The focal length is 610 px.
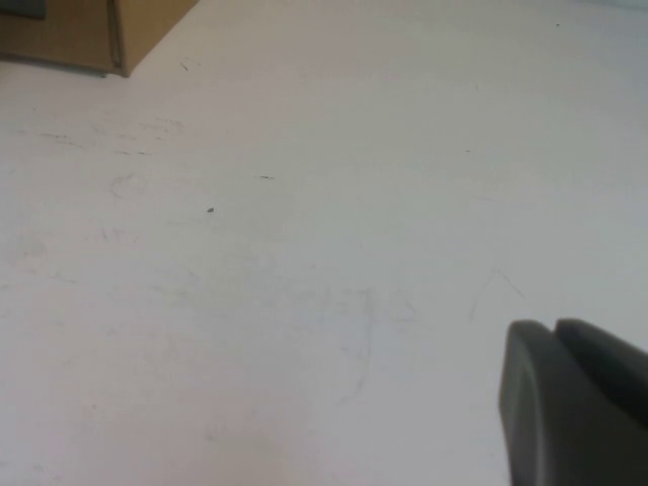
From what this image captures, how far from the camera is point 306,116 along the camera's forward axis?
447 mm

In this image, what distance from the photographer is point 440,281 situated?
326 mm

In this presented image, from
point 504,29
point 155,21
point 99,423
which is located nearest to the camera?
point 99,423

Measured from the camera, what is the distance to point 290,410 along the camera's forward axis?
10.09 inches

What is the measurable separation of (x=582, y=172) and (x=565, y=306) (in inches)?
5.67

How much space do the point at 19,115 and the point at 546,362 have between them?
1.321 feet

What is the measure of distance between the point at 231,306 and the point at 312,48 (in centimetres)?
32.1

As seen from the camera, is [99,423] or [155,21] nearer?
[99,423]

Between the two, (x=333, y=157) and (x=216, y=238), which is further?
(x=333, y=157)

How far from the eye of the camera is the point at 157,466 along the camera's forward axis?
0.760 feet

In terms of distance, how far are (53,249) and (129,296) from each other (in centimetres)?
5.3

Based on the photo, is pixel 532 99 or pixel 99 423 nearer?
pixel 99 423

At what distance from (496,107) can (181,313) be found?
12.61 inches

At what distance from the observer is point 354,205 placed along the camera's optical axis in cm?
37.1

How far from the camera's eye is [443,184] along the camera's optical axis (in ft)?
1.303

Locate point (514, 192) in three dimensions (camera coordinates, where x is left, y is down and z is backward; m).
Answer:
(-0.129, -0.037, -0.399)

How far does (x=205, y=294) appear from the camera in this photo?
0.302 m

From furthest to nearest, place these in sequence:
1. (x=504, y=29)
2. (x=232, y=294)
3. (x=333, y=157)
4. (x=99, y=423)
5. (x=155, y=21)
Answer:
(x=504, y=29) → (x=155, y=21) → (x=333, y=157) → (x=232, y=294) → (x=99, y=423)

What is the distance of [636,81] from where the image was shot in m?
0.558

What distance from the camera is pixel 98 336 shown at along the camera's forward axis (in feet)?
0.903

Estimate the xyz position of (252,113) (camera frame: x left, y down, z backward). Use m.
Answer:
(0.046, -0.099, -0.443)

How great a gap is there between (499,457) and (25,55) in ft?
1.386

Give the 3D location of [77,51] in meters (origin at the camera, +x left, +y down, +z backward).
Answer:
(0.173, -0.145, -0.449)
